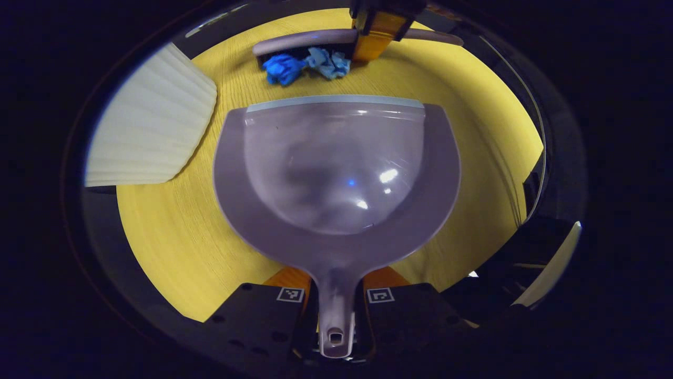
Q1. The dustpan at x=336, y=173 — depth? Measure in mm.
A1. About 151 millimeters

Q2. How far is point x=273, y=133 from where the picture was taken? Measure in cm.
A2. About 15.0 centimeters

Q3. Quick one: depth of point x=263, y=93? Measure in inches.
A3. About 5.9 inches

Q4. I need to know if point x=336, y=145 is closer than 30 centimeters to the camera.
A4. Yes

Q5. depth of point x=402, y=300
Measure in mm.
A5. About 65 millimeters

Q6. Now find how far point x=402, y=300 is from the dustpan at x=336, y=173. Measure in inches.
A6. About 4.9 inches

